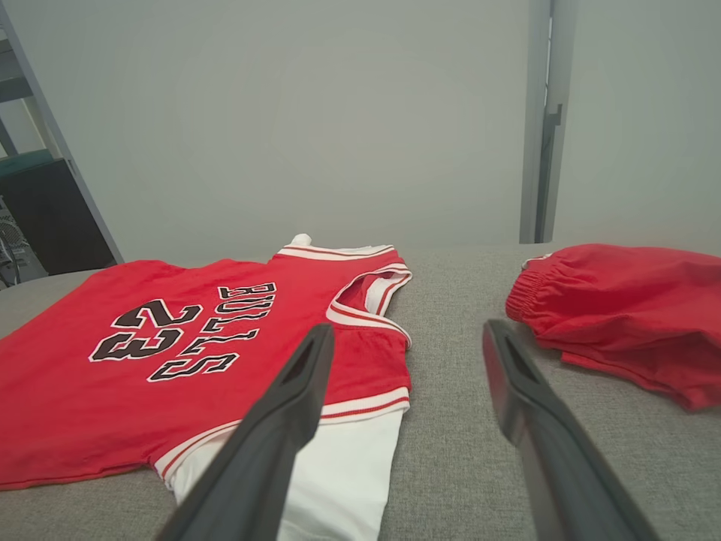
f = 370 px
distance from pixel 414,63 to pixel 446,147?
1: 5.9 in 2: 12.3 in 3: 25.4 in
Answer: 1
From where this photo was taken, how far away is pixel 562,86?
1: 57.2 in 2: 16.2 in 3: 24.6 in 4: 37.5 in
Answer: 3
Depth to pixel 384,222, please.
1: 17.8 in 2: 10.1 in 3: 55.6 in 4: 31.5 in
Answer: 4
How far into the scene is pixel 500,294, counting from the camera?
1: 29.3 in 2: 13.7 in 3: 6.4 in 4: 3.0 in
Answer: 2
